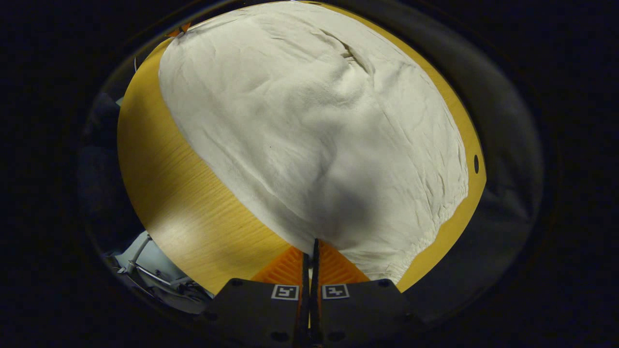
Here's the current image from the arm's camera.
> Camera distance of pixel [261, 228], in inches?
Around 5.2in.
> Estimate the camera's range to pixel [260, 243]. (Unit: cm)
Around 13.4cm.
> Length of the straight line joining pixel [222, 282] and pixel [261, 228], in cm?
Around 12.3cm.
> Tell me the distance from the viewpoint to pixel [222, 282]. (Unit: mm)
Around 133mm.
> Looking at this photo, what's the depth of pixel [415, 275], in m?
Around 0.196m.
